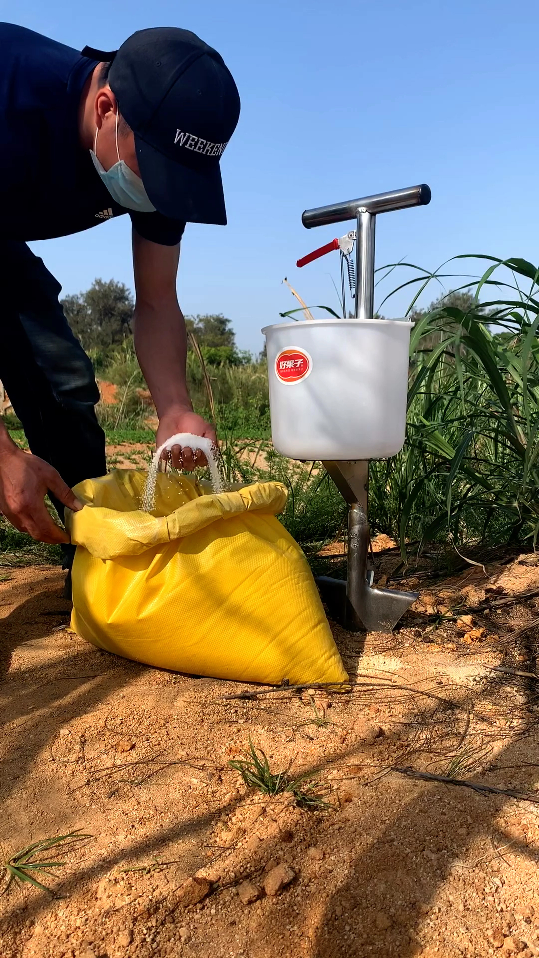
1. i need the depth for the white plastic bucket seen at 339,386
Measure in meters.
about 1.561 meters
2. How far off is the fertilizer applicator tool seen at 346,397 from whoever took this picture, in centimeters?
about 156.1 centimeters
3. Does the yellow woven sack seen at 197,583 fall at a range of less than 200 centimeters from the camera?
yes
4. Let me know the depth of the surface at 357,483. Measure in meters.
about 1.719 meters
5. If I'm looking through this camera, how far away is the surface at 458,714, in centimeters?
about 147.8 centimeters
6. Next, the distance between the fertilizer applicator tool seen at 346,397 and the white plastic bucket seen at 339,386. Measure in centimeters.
about 2.2 centimeters
